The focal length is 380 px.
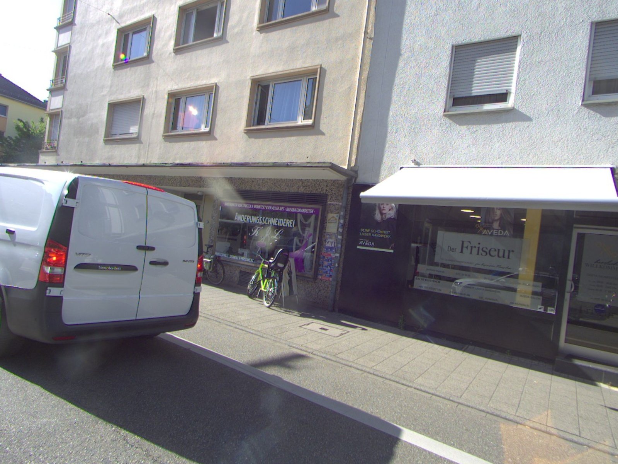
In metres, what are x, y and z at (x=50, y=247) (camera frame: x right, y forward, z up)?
(-2.28, 3.36, -0.13)

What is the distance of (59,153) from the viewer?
16.7 metres

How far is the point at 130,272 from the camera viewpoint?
384cm

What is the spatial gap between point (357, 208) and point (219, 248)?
14.5 ft

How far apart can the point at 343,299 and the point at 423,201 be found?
3352 millimetres

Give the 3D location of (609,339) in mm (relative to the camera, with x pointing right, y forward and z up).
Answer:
(6621, 8299, -2275)

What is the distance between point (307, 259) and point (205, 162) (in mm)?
4341

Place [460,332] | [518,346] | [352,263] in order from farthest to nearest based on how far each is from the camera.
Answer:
[352,263] > [460,332] > [518,346]

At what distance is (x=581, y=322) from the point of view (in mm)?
8454

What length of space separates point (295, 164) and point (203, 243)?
3854 millimetres

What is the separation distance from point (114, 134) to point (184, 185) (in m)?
5.10

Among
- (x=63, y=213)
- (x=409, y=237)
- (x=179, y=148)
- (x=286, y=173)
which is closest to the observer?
(x=63, y=213)

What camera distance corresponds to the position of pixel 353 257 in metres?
8.35

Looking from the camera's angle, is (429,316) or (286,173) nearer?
(429,316)

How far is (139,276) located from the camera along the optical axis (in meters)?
3.98

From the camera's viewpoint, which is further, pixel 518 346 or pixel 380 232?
pixel 380 232

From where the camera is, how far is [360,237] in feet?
27.4

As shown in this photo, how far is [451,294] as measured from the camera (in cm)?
716

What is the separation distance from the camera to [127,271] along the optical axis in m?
3.78

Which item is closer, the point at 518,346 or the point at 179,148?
the point at 518,346

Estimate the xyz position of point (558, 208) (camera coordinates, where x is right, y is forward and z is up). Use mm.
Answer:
(3153, 4802, 278)

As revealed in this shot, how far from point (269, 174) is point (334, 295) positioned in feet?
10.6

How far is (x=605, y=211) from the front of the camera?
455 cm
